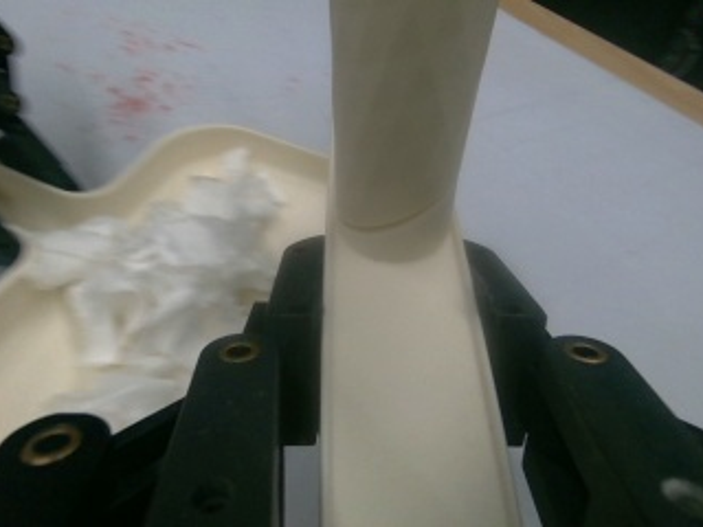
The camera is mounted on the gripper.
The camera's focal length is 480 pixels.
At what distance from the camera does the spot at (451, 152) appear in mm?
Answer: approximately 87 millimetres
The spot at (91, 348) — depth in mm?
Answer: approximately 158 millimetres
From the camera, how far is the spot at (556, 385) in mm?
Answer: approximately 66 millimetres
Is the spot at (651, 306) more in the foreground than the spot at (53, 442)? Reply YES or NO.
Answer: NO
